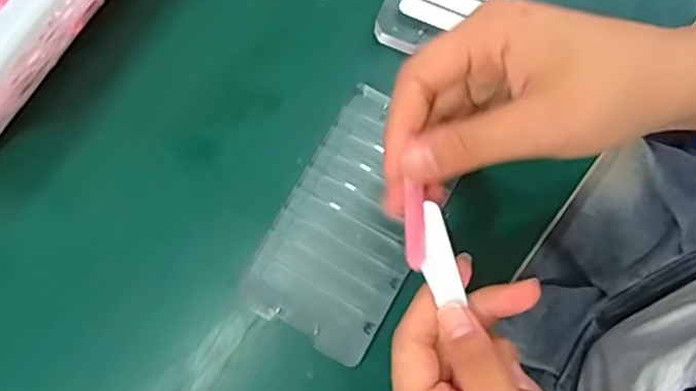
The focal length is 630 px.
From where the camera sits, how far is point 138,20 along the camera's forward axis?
0.327 meters

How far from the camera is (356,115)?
1.023 ft

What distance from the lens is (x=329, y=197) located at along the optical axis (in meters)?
0.303

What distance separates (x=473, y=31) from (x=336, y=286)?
0.434 feet

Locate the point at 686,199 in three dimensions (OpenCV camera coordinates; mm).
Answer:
(264, 3, 478)

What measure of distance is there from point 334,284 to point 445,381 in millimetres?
70

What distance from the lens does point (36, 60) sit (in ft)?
0.973

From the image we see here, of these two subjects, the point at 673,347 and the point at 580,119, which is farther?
the point at 673,347

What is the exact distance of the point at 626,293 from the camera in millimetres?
469

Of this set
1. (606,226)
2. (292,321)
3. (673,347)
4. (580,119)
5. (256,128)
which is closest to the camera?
(580,119)

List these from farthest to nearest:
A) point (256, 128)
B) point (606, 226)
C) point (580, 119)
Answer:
1. point (606, 226)
2. point (256, 128)
3. point (580, 119)

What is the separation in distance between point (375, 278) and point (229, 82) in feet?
0.411

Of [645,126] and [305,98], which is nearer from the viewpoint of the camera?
[645,126]

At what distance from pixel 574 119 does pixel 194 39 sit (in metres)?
0.196

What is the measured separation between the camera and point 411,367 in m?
0.247

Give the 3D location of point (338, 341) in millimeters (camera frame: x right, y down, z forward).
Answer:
(-4, 67, 288)

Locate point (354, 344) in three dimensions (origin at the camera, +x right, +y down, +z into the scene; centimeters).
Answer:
(0.3, 6.8, 28.9)

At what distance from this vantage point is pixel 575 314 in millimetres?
477

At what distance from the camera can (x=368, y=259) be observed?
29.7cm

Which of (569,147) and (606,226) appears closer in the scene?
(569,147)

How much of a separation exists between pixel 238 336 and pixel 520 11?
192 millimetres

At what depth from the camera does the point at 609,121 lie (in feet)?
0.744
